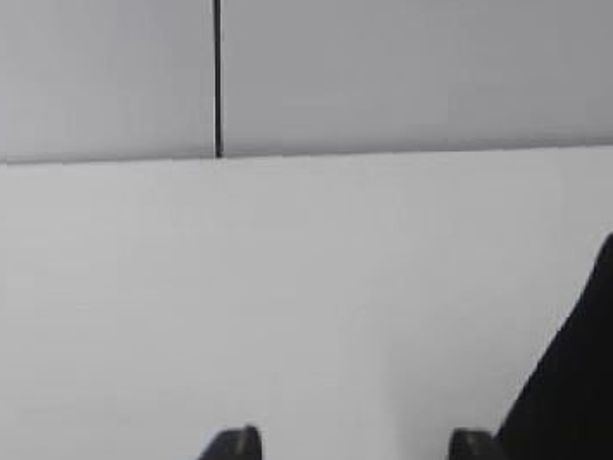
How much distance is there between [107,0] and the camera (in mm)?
470

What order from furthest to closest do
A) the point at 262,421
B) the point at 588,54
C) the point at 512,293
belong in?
the point at 588,54 > the point at 512,293 > the point at 262,421

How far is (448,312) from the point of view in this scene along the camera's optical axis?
0.419m

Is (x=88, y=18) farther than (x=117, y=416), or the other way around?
(x=88, y=18)

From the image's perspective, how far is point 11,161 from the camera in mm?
526

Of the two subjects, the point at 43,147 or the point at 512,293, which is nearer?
the point at 512,293

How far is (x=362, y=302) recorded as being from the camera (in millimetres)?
424

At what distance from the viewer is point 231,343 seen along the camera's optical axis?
0.396 meters

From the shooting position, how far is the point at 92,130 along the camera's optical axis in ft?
1.707

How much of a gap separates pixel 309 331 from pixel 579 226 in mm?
181

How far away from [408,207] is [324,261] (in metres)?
0.074

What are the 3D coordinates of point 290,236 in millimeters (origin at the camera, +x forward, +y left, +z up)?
(467, 9, -4)

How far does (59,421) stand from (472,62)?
31.0 centimetres

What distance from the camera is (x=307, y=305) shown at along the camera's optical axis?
1.377 feet

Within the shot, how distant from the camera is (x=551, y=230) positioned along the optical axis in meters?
0.478

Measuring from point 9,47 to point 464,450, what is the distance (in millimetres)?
435

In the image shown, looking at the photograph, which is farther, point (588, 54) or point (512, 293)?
point (588, 54)

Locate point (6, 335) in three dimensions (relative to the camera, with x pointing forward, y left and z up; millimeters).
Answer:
(399, 139, -49)

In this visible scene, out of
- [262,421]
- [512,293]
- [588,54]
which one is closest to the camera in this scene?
[262,421]

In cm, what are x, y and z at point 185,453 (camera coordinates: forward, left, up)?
(34.3, 4.9, -9.1)

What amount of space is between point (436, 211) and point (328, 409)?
0.168 meters

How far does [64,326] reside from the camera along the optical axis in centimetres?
40.4

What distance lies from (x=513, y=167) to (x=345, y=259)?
14.7 centimetres
